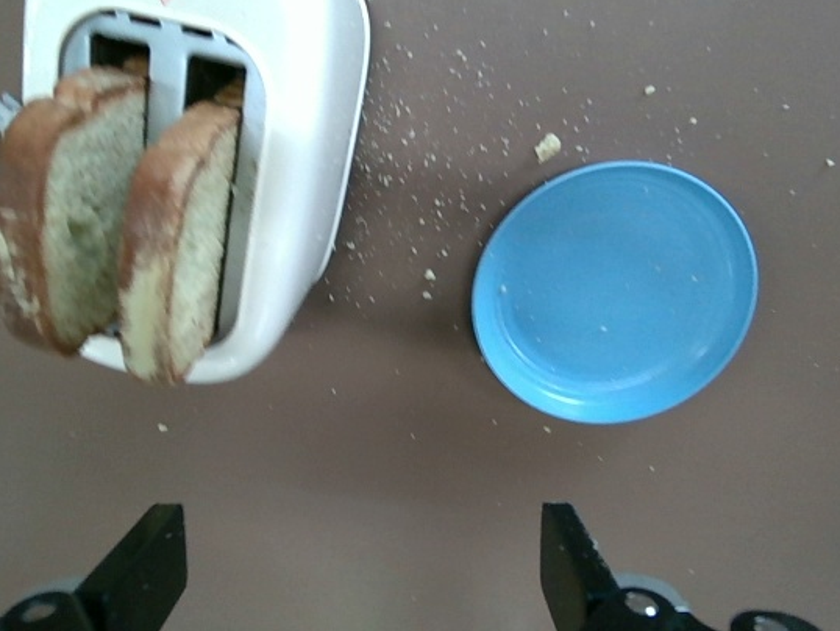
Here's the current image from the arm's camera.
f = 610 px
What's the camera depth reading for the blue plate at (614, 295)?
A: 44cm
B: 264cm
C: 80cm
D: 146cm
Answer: A
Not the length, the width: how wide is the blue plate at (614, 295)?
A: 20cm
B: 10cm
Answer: A
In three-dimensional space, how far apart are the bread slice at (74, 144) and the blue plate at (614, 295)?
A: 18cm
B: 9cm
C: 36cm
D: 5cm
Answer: C
